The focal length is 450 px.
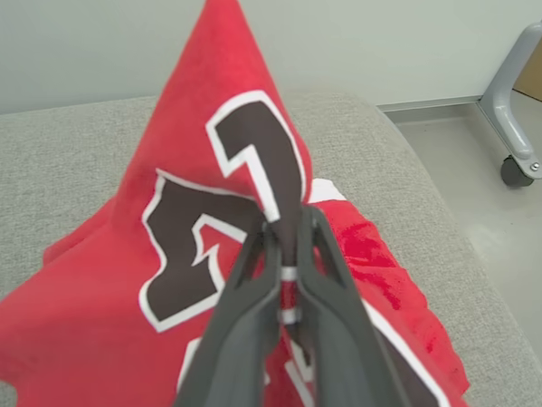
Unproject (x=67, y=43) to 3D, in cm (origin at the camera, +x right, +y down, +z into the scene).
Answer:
(-26.7, -21.0, 57.2)

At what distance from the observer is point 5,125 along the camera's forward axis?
34.8cm

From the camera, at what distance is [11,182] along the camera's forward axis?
1.012ft

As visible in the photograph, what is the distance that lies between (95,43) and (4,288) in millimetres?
420

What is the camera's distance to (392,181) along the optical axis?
0.361m

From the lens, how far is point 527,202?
85.6 centimetres

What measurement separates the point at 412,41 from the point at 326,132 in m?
0.426

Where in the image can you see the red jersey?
(100, 332)

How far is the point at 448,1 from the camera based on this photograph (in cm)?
66.5

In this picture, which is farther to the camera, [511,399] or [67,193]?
[67,193]

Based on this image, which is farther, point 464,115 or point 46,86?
point 464,115

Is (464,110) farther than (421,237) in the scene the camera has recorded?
Yes

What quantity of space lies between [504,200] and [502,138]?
12.3cm

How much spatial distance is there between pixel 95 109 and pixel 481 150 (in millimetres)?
806

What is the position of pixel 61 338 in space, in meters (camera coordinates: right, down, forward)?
(-0.069, 0.045, 0.149)

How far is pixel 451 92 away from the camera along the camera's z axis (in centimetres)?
84.8

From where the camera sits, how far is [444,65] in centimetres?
78.3

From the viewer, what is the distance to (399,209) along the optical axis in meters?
0.339
